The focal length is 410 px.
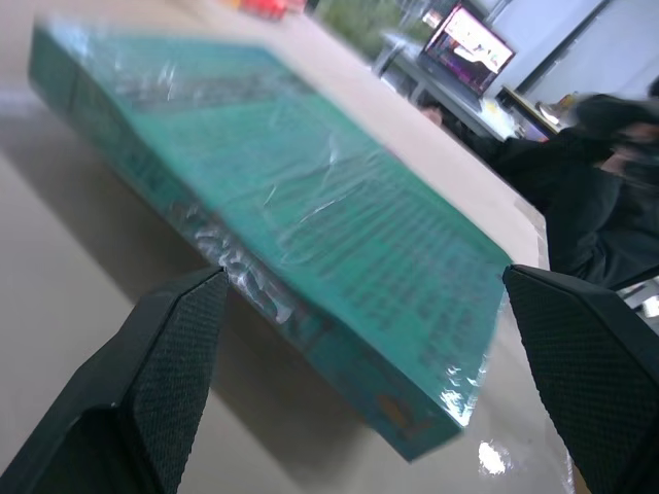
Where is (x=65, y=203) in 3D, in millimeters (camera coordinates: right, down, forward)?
(-113, -19, 171)

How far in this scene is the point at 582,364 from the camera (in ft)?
0.239

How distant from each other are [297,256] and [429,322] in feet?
0.205

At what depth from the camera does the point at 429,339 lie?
16.0 cm

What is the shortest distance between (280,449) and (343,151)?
16.5 cm

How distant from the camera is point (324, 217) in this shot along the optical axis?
0.179 m

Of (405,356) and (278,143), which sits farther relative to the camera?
(278,143)

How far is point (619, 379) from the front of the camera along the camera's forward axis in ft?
0.210

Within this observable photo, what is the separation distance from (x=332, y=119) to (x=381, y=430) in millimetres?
197

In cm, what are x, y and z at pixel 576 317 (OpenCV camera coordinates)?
(4.6, 1.3, 7.5)

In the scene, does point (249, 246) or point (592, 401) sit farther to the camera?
point (249, 246)

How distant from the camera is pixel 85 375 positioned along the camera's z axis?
0.197 feet

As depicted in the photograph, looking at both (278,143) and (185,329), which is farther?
(278,143)

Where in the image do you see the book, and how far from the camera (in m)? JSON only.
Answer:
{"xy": [310, 248], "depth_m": 0.158}

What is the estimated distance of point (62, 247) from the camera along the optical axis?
0.157 metres

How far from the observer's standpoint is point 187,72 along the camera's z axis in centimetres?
19.8

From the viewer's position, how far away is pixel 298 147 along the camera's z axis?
0.213m

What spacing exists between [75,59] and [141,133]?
0.137 feet
